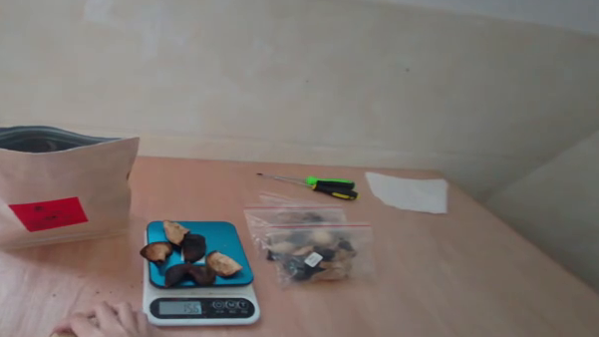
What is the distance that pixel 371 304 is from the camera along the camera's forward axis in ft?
1.49

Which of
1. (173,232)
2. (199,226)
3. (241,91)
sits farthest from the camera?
(241,91)

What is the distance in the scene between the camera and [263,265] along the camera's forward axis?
0.43 m

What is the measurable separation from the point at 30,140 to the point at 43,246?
8.16 inches

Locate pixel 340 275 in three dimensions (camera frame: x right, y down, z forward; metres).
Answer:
(0.052, 0.187, 0.453)

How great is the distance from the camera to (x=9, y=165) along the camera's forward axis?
0.20 meters

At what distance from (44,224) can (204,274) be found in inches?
7.69

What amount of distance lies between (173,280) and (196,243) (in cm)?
7.4

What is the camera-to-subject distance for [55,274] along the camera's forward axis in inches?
11.71

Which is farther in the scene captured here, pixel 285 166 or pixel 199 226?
pixel 285 166

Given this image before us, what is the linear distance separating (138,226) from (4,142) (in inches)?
9.99

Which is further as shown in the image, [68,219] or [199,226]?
[199,226]

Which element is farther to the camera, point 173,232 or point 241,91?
point 241,91

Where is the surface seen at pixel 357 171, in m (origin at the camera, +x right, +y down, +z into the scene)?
(0.116, 0.012, 0.800)

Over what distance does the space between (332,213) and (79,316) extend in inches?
16.13

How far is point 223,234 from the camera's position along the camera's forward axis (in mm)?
424

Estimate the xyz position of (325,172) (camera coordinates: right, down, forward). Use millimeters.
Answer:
(49, 12, 758)

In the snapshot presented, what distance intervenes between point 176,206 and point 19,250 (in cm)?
24.3

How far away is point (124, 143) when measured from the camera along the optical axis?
0.26 metres

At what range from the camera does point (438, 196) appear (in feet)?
2.52

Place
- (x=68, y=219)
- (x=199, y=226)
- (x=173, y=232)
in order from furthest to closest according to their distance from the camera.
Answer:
(x=199, y=226), (x=173, y=232), (x=68, y=219)

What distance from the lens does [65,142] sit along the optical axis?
0.25 m

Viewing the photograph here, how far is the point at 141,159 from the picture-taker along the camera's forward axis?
23.17 inches
